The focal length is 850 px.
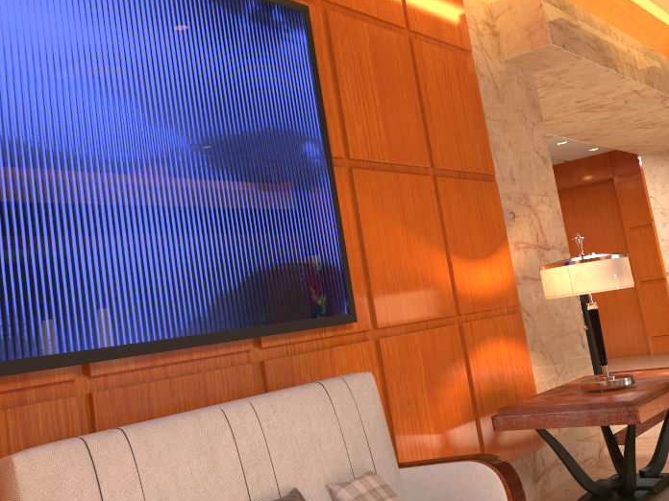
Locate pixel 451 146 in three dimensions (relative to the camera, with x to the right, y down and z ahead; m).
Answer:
(0.67, -0.60, 4.84)

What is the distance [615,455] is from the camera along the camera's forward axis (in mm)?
4847

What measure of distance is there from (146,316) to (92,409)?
335 millimetres

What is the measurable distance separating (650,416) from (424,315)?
1120mm

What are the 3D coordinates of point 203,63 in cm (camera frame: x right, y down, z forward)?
(-50, -71, 321)

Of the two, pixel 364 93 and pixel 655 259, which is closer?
pixel 364 93

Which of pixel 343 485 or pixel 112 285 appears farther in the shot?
pixel 343 485

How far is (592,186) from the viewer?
1339 cm

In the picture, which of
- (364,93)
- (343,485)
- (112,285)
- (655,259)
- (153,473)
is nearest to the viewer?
(153,473)

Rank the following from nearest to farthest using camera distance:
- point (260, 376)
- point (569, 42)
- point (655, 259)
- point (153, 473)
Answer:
point (153, 473), point (260, 376), point (569, 42), point (655, 259)

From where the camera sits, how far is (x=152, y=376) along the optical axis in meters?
2.86

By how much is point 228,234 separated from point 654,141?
8467 mm

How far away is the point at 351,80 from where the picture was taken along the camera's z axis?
162 inches

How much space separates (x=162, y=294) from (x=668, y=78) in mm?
6539

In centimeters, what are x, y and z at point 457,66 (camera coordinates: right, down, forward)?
(74, -111, 510)

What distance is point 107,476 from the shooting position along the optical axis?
2.31 metres

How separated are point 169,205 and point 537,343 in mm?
3135

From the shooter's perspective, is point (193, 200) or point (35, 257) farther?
point (193, 200)

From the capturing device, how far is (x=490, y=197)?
16.8 feet

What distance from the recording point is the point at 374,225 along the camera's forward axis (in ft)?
13.3

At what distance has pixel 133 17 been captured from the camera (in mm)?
2950

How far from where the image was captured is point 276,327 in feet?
10.8

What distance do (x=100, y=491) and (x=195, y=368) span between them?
792 millimetres
